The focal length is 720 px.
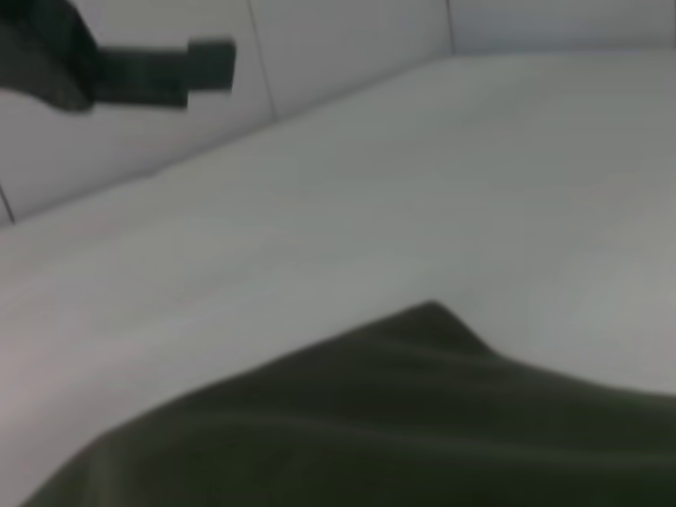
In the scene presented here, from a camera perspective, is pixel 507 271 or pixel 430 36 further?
pixel 430 36

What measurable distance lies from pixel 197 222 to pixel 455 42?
27.45 inches

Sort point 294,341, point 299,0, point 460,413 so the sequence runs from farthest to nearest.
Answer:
point 299,0, point 294,341, point 460,413

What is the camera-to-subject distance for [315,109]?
106.2 cm

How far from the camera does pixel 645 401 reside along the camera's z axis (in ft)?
1.018

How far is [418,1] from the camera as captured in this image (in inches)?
45.65

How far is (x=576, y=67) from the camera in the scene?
95.9 cm

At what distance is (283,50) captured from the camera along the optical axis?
1.016m

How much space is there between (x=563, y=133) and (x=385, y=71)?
19.35 inches

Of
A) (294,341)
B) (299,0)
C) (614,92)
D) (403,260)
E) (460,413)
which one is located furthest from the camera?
(299,0)

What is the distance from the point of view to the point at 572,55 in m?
1.036

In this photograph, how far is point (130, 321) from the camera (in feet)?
1.655

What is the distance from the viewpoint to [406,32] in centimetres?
116.0

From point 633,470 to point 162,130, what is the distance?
2.518 feet

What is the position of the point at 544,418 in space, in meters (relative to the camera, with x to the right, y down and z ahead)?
(0.089, 0.071, 0.311)

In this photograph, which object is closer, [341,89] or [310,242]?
[310,242]

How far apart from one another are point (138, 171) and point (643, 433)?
740 mm

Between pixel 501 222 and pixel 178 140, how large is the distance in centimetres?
53.0

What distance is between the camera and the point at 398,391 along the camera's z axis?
0.351 metres

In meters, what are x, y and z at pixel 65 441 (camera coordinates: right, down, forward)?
(-0.142, 0.098, 0.380)

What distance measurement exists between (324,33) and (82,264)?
57.3cm

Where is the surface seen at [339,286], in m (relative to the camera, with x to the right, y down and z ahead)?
(0.001, 0.023, 0.489)
